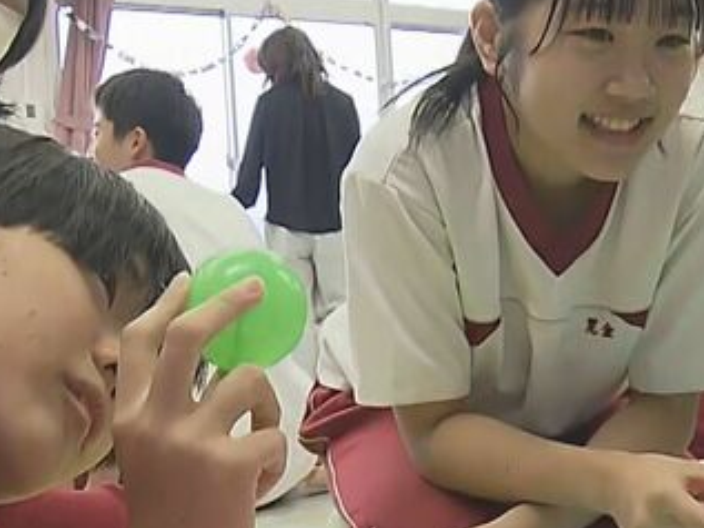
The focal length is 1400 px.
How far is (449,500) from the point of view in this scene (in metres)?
1.43

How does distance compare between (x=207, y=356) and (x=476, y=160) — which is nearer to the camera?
(x=207, y=356)

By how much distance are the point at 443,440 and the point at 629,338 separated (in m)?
0.23

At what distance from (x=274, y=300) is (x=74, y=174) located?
0.40 ft

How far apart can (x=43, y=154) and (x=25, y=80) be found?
420 centimetres

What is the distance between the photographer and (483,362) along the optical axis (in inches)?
58.0

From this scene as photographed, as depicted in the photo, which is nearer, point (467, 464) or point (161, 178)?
point (467, 464)

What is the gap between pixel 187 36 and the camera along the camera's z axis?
5.36 m

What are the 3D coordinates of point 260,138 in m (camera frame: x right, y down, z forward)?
(-0.25, -0.35, 4.03)

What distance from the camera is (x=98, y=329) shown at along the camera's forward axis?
0.71 meters

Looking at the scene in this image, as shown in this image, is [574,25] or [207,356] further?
[574,25]

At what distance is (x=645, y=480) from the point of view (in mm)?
1173

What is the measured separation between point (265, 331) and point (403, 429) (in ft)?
2.39

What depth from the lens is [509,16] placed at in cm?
135

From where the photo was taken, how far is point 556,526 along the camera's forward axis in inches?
52.6

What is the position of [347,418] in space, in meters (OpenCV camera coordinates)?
(0.00, 0.19, 1.72)

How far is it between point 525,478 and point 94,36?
385 cm

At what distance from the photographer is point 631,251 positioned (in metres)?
1.41

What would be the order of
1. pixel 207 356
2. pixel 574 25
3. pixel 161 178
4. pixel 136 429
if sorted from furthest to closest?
pixel 161 178 → pixel 574 25 → pixel 207 356 → pixel 136 429

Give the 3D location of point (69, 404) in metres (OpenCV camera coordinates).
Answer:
(-0.13, 0.07, 0.69)

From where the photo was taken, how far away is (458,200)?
139 cm

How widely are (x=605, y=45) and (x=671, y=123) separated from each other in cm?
15

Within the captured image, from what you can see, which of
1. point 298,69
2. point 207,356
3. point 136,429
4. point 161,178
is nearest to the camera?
point 136,429
